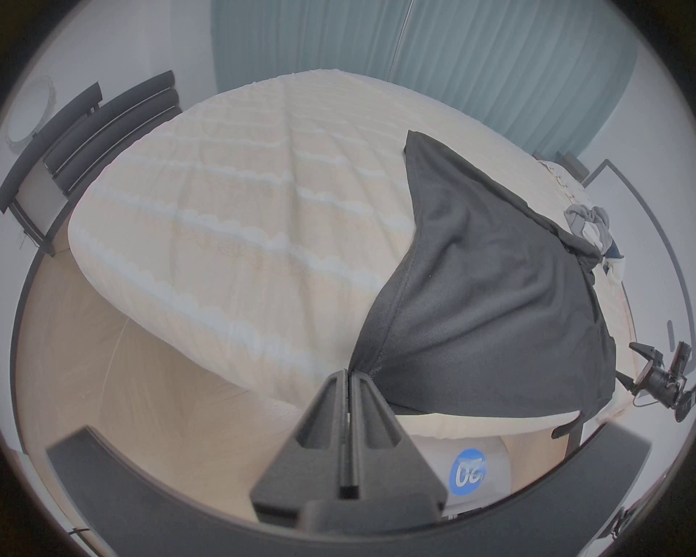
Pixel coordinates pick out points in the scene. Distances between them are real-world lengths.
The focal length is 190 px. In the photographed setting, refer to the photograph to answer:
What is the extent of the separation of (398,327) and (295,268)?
0.090m

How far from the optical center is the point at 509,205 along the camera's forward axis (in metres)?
0.250

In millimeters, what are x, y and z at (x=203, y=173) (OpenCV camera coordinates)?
(-176, -127, 177)

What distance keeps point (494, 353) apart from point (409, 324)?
0.319 feet

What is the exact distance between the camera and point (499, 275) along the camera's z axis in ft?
0.555

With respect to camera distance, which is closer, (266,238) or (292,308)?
(292,308)

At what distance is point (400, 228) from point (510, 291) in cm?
13.6

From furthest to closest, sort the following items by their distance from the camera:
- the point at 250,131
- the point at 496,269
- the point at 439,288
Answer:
the point at 250,131, the point at 496,269, the point at 439,288

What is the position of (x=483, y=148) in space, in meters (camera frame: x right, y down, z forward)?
(0.426, -0.404, 0.433)

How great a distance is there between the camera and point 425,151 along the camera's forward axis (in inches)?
9.34

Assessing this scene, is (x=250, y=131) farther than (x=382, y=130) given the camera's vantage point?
No

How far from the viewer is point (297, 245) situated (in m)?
0.155

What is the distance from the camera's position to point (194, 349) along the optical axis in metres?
0.115

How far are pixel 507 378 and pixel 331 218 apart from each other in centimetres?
23.3

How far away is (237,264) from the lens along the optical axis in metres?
0.138

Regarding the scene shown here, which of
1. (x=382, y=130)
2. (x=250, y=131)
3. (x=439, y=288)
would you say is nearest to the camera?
(x=439, y=288)

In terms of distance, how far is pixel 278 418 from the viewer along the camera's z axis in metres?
0.410

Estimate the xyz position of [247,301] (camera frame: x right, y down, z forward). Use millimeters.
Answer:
(-74, 17, 128)

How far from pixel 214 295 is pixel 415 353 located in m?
0.158

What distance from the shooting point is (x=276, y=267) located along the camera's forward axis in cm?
14.3

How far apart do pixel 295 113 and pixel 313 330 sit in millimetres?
396

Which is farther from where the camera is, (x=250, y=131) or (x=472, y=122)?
(x=472, y=122)

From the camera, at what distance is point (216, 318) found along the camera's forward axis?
0.393ft
